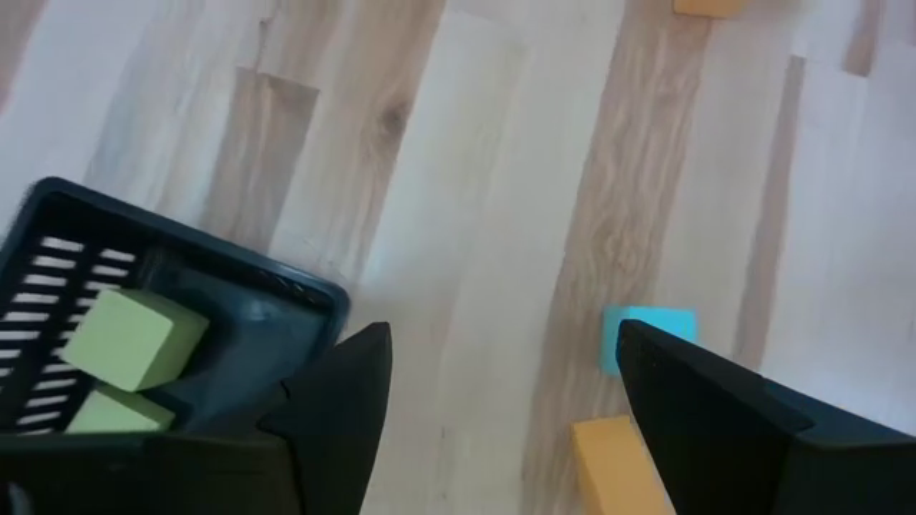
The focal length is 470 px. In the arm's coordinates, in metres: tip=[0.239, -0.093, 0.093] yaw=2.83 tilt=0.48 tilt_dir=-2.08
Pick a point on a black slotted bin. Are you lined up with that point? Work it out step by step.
Black slotted bin: at (255, 332)
Spot straight below the gripper: (463, 332)
Error right in the image ~ -0.093 m
Error up in the image ~ 0.001 m
Image right, in the arm's axes = (cos(yaw), sin(yaw)) = (cos(2.83), sin(2.83)) = (-0.952, 0.307)
Image up, in the arm's axes = (-sin(yaw), cos(yaw)) = (-0.307, -0.952)
Move = error right * image right + error up * image up = -0.093 * (-0.952, 0.307) + 0.001 * (-0.307, -0.952) = (0.088, -0.030) m
New position = tip + move = (0.239, -0.093) + (0.088, -0.030) = (0.327, -0.123) m
Length of the move = sqrt(0.088**2 + (-0.030)**2) = 0.093 m
Lined up (within 0.02 m)? 0.093 >= 0.02, so no
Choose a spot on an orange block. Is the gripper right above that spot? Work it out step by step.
Orange block: at (617, 461)
Spot straight below the gripper: (463, 332)
Error right in the image ~ 0.062 m
Error up in the image ~ -0.053 m
Image right, in the arm's axes = (cos(yaw), sin(yaw)) = (cos(2.83), sin(2.83)) = (-0.952, 0.307)
Image up, in the arm's axes = (-sin(yaw), cos(yaw)) = (-0.307, -0.952)
Move = error right * image right + error up * image up = 0.062 * (-0.952, 0.307) + (-0.053) * (-0.307, -0.952) = (-0.043, 0.069) m
New position = tip + move = (0.239, -0.093) + (-0.043, 0.069) = (0.196, -0.024) m
Length of the move = sqrt((-0.043)**2 + 0.069**2) = 0.081 m
Lined up (within 0.02 m)? 0.081 >= 0.02, so no
